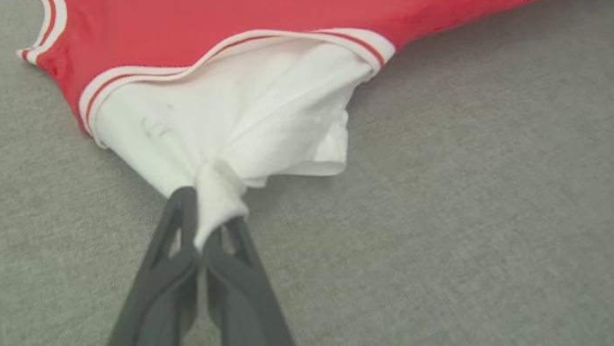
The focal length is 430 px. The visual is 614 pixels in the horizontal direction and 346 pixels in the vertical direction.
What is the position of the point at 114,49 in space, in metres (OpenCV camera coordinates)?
(-0.105, -0.068, 0.224)

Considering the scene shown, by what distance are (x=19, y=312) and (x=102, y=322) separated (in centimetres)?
3.1

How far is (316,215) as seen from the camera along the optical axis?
0.620ft

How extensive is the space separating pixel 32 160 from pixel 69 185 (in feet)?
0.083

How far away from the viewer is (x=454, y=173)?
0.218 meters

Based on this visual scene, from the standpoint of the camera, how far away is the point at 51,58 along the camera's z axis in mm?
223

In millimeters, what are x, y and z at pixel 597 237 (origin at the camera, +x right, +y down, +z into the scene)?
(124, 28, 210)

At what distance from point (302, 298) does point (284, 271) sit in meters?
0.012

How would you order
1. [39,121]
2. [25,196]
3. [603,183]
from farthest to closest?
[603,183] → [39,121] → [25,196]

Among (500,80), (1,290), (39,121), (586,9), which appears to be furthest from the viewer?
(586,9)

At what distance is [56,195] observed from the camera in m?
0.172

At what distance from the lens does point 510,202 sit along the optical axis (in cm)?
21.3

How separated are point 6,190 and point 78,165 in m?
0.033

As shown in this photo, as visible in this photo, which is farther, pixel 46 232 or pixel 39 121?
pixel 39 121

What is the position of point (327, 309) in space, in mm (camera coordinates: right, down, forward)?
(7, 50, 166)

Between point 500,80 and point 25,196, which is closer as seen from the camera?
point 25,196

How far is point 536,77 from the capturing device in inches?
10.78

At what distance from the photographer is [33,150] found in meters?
0.185

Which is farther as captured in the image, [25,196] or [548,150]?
[548,150]

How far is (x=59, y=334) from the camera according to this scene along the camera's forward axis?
0.139m

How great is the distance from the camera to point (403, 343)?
164mm

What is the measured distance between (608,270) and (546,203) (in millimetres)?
35

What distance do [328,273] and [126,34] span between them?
178 mm
